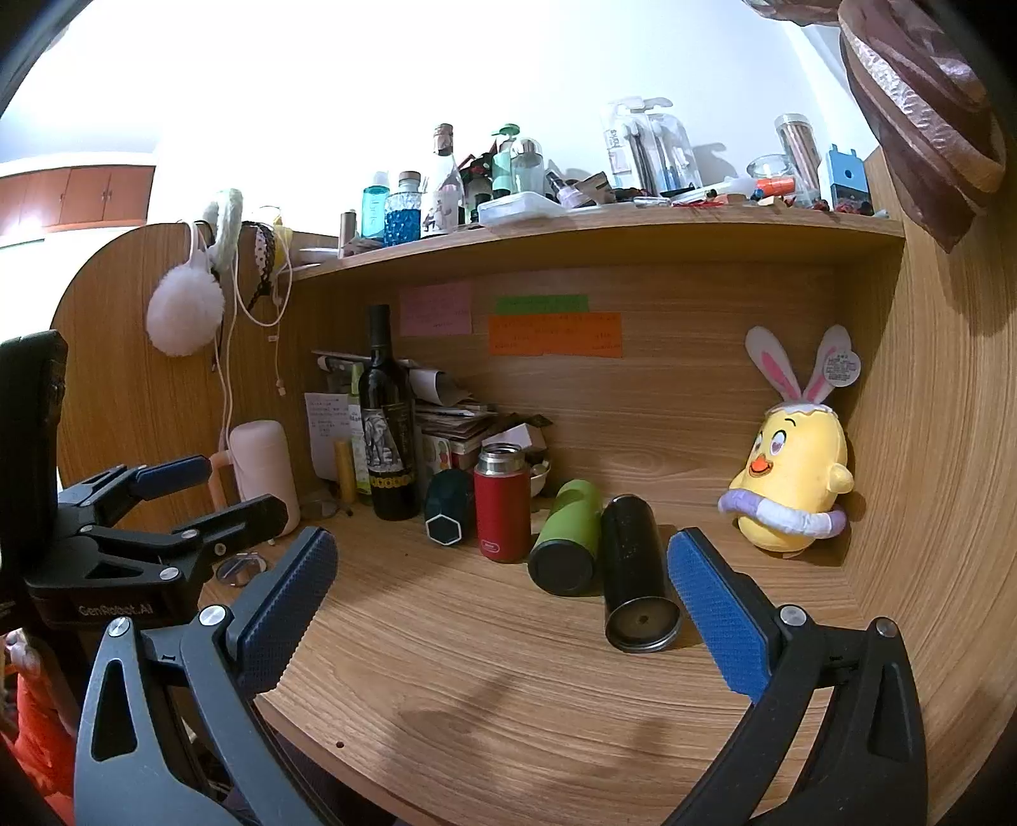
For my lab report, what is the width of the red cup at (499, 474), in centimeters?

5.8 centimeters

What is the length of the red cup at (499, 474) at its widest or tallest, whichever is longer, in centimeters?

13.2 centimeters

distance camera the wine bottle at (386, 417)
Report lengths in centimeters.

49.2 centimeters

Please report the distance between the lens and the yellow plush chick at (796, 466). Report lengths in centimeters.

32.7 centimeters

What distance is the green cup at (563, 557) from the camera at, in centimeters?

34.8 centimeters

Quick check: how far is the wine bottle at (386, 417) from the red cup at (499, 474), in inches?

7.1 inches

